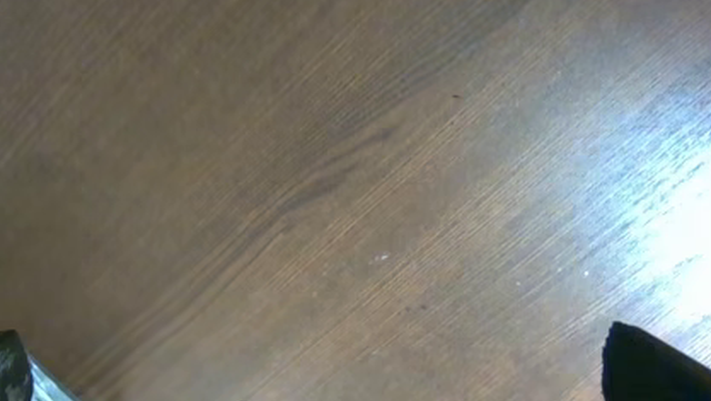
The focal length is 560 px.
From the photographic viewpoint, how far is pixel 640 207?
15.14 inches

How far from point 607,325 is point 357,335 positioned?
0.171 m

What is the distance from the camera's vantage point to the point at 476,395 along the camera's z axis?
415 mm

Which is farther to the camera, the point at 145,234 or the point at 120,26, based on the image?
the point at 145,234

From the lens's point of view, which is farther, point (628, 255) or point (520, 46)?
point (628, 255)

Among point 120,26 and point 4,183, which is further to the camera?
point 4,183

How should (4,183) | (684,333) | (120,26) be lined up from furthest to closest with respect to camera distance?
(684,333)
(4,183)
(120,26)

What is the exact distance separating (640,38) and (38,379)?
1.247 feet

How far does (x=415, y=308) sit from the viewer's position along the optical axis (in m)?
0.400

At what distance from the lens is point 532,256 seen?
0.392 m

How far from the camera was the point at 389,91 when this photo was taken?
1.199ft

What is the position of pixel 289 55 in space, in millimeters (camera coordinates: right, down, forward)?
(-45, -96, 359)

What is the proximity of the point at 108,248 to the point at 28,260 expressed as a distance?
2.52 inches

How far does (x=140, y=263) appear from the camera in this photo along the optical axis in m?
0.390

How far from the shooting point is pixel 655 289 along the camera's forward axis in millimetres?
398

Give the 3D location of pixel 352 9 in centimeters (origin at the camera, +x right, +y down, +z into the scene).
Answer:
(-0.3, -12.4, 35.3)

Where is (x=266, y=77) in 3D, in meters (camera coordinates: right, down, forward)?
(-0.060, -0.082, 0.362)

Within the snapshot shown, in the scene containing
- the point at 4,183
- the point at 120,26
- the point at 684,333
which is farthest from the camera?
the point at 684,333

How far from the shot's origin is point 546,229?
0.388m

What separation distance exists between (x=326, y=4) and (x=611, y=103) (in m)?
0.194

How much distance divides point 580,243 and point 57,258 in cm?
36.9

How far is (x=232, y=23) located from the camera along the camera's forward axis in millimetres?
354

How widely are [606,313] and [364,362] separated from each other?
16.9 cm
